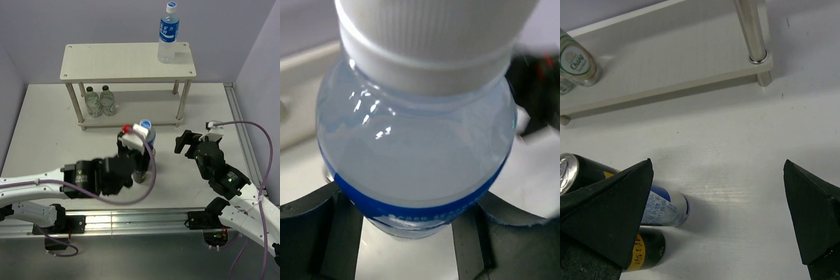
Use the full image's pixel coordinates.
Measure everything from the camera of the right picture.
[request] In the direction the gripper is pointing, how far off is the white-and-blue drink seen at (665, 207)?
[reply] 3.7 cm.
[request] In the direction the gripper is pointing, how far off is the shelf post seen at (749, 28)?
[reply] 21.0 cm.
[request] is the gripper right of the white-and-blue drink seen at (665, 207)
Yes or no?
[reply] Yes.
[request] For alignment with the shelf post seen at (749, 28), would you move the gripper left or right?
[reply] Right.
